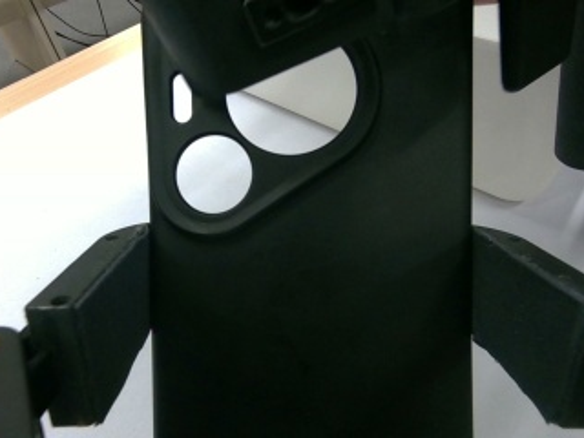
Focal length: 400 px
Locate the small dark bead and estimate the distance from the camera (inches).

The camera can't see the small dark bead from here.

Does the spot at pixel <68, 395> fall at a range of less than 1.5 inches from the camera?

No

